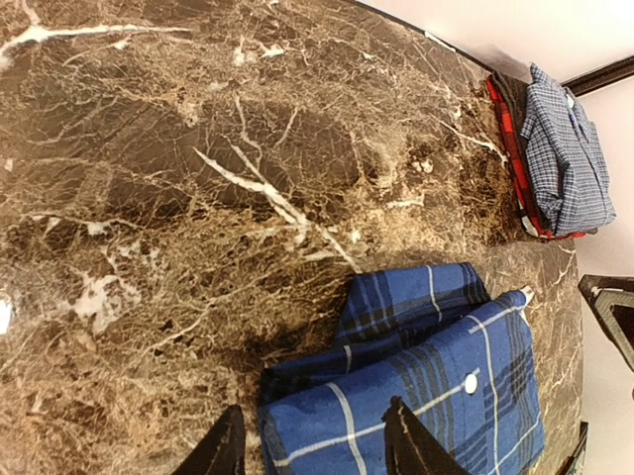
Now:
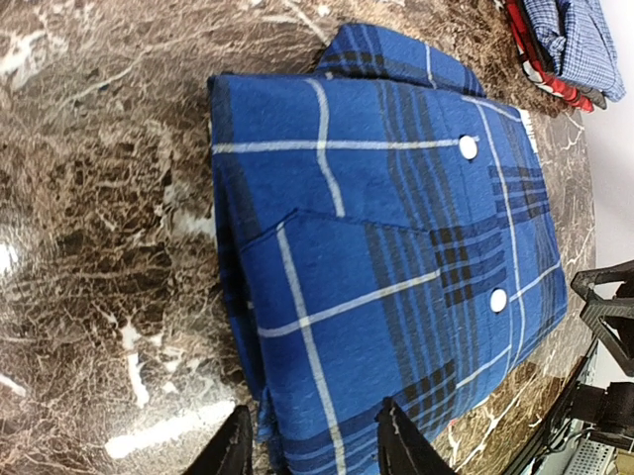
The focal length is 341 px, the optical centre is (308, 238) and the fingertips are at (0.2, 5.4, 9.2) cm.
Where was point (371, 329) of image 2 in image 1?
out of view
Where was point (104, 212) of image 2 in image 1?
[187, 436]
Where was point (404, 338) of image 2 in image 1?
out of view
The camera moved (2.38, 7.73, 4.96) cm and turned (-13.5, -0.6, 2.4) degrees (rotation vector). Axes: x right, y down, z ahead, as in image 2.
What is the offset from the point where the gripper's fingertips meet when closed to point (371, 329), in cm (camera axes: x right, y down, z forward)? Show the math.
Match in image 1: out of view, so can't triangulate
Estimated depth ~ 13.2 cm
Right of the camera ~ 2.6 cm
Down from the camera ~ 3.6 cm
Offset = (right, down, depth) - fingertips = (2.6, 3.6, 13.2) - (0.2, 5.4, 9.2) = (2.4, -1.8, 4.0) cm
Between the fingers? no
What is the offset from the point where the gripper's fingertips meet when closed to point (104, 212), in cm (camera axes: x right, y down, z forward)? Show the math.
Match in image 1: (187, 436)
Lens distortion: too large to triangulate
Estimated depth ~ 11.8 cm
Right of the camera ~ -8.1 cm
Down from the camera ~ -1.1 cm
Offset = (right, down, depth) - fingertips = (-8.1, -1.1, 11.8) - (0.2, 5.4, 9.2) = (-8.3, -6.5, 2.6) cm
Between the fingers? no
